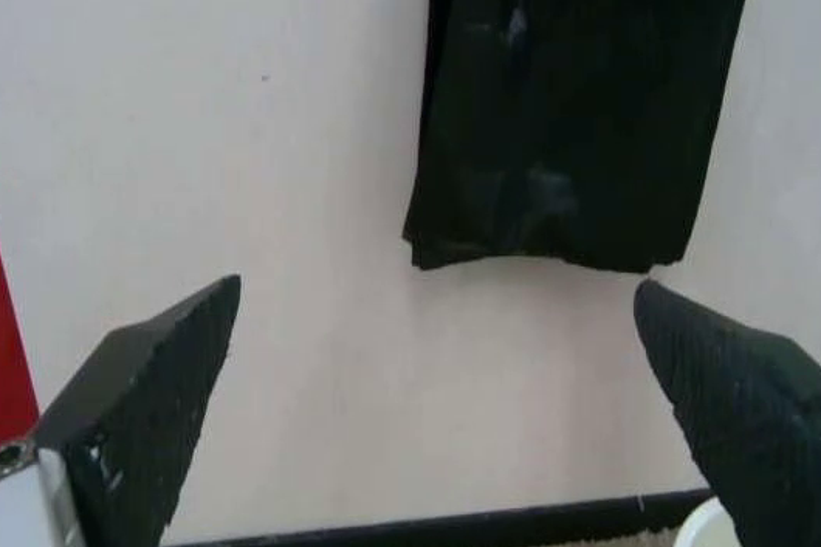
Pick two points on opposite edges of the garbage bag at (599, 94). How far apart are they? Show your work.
Real size ~ 29.0 cm
Edge pixels: (427, 78), (720, 106)
Size in pixels = sqrt((720 - 427)**2 + (106 - 78)**2) = 294 px
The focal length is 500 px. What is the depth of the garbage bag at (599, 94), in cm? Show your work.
Depth = focal length * real size / size in pixels = 500 * 29.0 / 294 = 49.3 cm
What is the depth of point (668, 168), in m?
0.51
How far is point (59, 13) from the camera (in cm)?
43.8
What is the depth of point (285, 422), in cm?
61.2
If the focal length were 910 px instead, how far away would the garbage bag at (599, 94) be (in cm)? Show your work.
Depth = focal length * real size / size in pixels = 910 * 29.0 / 294 = 89.8 cm
